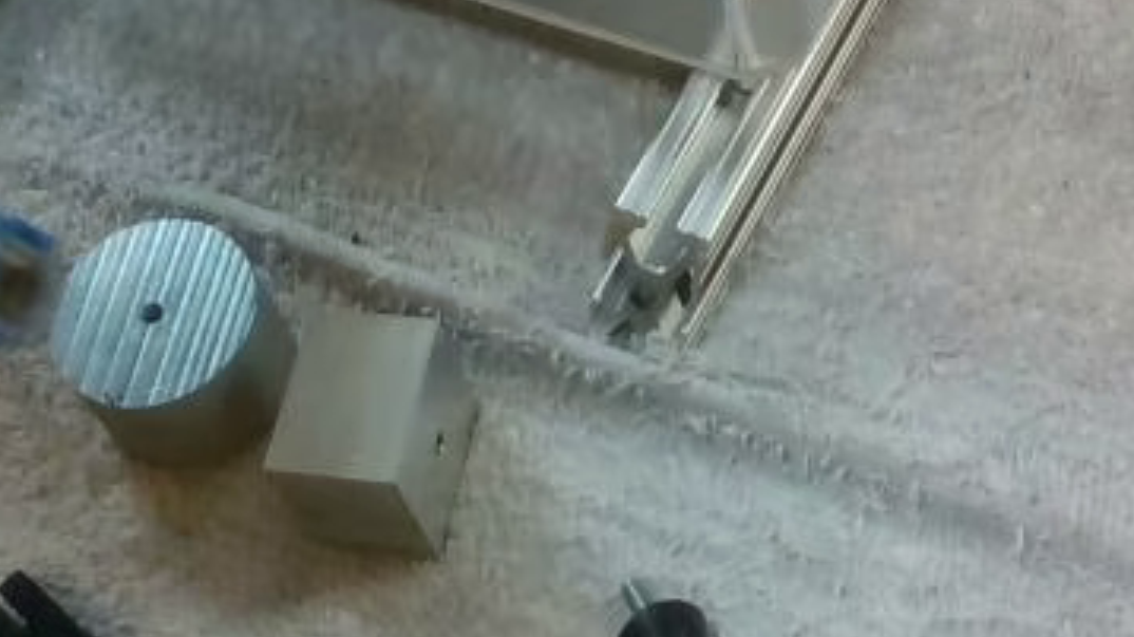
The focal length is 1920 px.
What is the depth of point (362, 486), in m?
0.396
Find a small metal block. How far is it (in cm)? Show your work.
Pixel: (365, 457)
Edge pixels: (345, 542), (401, 318)
Size in the image = sqrt((401 - 345)**2 + (542 - 318)**2) = 231 px
Physical size ~ 5.2 cm
Distance from the camera = focal length * physical size / size in the image = 1920 * 5.2 / 231 = 43.2 cm
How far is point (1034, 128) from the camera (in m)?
0.441
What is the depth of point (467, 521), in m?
0.428
